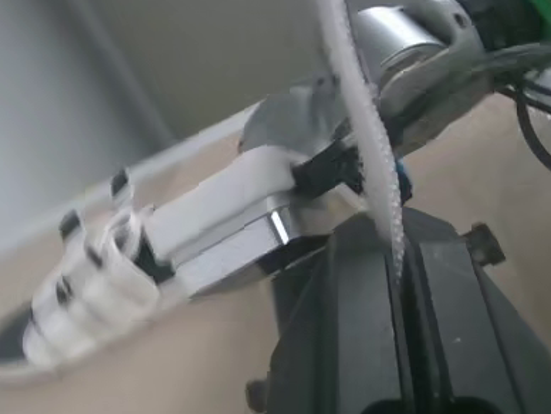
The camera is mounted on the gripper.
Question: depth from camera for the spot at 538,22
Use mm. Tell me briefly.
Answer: 255mm, roughly.

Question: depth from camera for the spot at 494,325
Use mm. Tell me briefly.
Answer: 63mm, roughly.

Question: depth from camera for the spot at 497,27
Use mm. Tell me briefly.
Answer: 253mm, roughly.

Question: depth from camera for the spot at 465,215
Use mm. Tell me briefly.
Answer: 324mm, roughly.

